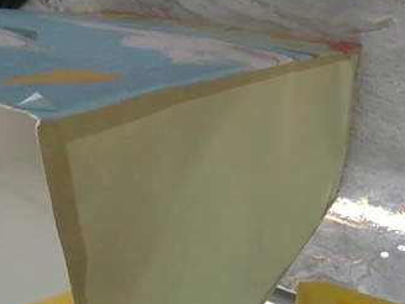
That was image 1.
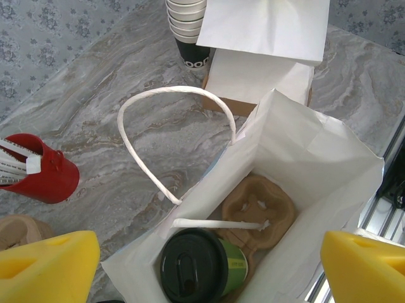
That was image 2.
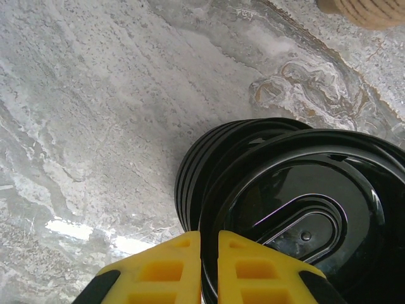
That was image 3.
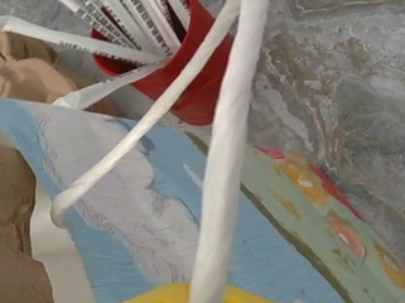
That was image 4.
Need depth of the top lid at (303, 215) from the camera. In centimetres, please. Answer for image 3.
10.1 cm
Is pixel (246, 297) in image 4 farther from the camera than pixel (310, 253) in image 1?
No
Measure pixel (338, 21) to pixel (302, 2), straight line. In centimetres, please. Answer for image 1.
2.6 cm
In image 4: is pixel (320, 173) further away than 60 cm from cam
No
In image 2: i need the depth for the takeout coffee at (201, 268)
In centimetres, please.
27.1 cm
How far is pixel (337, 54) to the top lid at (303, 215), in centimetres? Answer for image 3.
14.5 cm
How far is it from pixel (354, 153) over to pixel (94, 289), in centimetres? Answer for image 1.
26.8 cm
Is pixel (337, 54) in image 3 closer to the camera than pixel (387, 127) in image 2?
Yes
